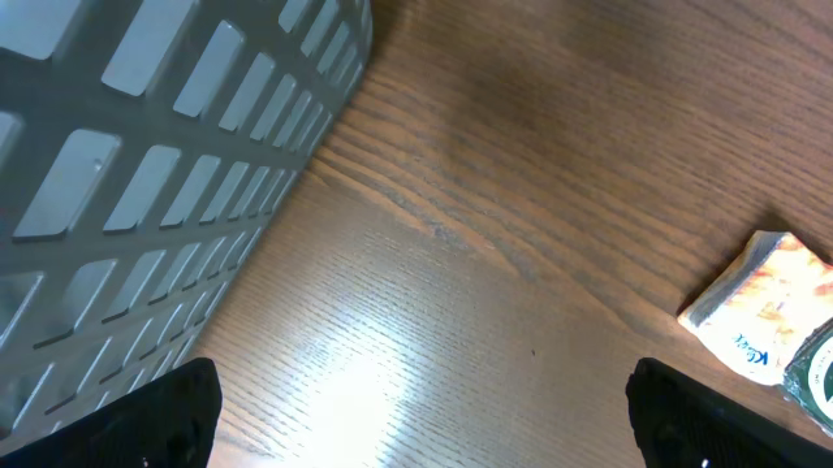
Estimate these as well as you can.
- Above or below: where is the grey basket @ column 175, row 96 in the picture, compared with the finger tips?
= above
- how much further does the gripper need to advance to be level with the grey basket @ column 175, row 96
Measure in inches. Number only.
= 1.9
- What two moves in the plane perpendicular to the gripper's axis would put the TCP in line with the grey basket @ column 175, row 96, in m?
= 0.066 to the left, 0.056 up
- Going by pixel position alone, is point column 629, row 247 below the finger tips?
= no
